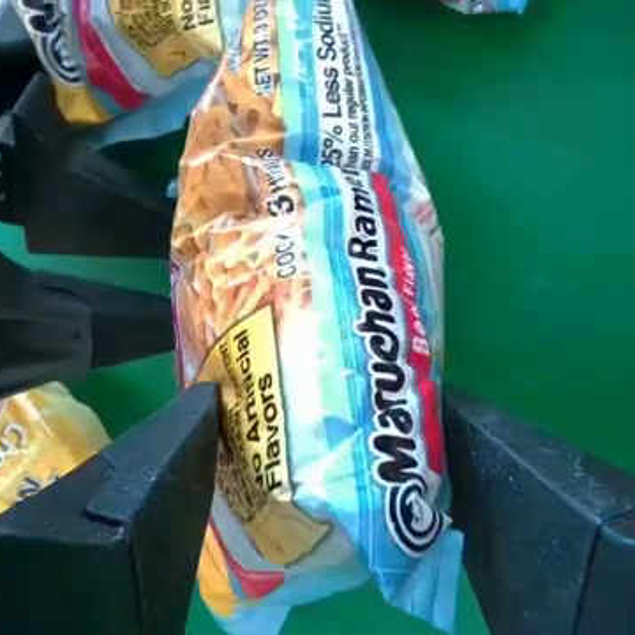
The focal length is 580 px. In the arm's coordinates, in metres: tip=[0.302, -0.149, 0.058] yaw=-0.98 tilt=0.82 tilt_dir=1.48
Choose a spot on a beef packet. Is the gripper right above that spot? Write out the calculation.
Beef packet: at (306, 239)
Spot straight below the gripper: (336, 412)
Gap right in the picture: about 0.006 m, ignoring height (the point only appears left of the landing spot because of the viewpoint)
Gap up in the picture: about 0.029 m
Picture right, in the arm's axes = (cos(yaw), sin(yaw)) = (cos(-0.98), sin(-0.98)) = (0.557, -0.830)
Picture up, in the arm's axes = (-sin(yaw), cos(yaw)) = (0.830, 0.557)
Move = gap right * picture right + gap up * picture up = 0.006 * (0.557, -0.830) + 0.029 * (0.830, 0.557) = (0.027, 0.011) m
Goal = tip + move = (0.302, -0.149) + (0.027, 0.011) = (0.329, -0.138) m
Length of the move = sqrt(0.027^2 + 0.011^2) = 0.029 m
Lined up (within 0.02 m)? 0.029 >= 0.02, so no
